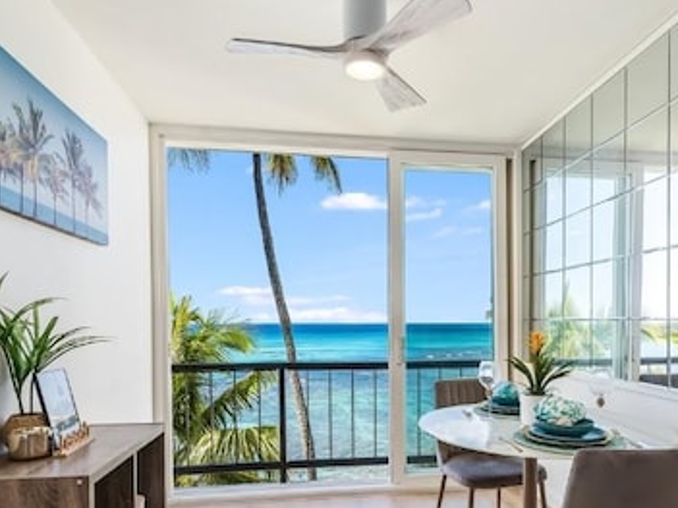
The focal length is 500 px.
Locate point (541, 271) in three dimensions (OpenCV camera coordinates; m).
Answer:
(1.41, 0.13, 3.31)

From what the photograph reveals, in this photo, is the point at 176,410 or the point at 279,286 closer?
the point at 176,410

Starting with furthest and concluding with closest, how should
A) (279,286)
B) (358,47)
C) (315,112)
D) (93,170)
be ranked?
(279,286), (315,112), (93,170), (358,47)

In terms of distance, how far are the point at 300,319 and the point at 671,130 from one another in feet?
28.3

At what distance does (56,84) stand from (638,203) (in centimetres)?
258

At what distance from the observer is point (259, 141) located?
3.51m

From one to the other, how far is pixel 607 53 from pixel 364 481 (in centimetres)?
304

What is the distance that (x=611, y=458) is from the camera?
117 cm

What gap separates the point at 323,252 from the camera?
10.0 metres

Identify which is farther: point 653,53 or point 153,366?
point 153,366

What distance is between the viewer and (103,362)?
2515 mm

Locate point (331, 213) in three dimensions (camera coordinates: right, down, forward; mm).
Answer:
(-75, -733, 10088)

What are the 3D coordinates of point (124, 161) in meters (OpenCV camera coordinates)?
(-1.15, -0.48, 3.01)

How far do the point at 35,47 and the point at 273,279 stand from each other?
4102mm

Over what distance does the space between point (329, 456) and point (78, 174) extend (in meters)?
2.85

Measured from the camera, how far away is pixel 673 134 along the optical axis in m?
2.09

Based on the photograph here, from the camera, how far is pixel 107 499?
183 centimetres

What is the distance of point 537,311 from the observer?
331cm

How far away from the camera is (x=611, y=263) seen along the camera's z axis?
249 centimetres

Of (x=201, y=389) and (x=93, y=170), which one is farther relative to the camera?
(x=201, y=389)

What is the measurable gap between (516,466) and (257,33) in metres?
2.34

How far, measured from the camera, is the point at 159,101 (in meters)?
3.14

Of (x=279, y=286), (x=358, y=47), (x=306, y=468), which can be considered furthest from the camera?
(x=279, y=286)
